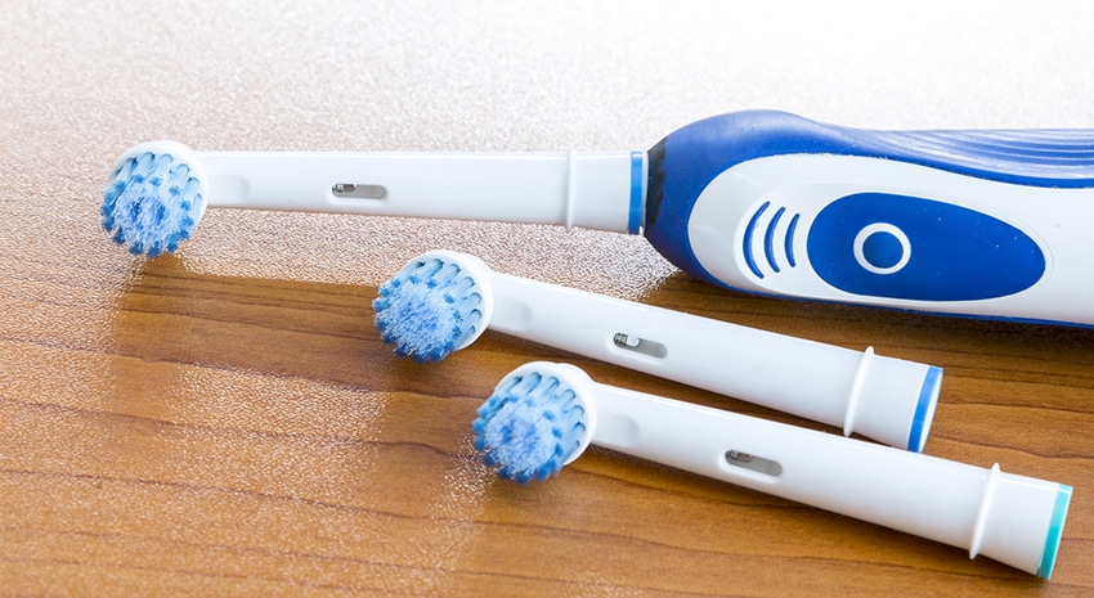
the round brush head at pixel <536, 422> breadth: 1.4 cm
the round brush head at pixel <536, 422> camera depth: 26.7 cm
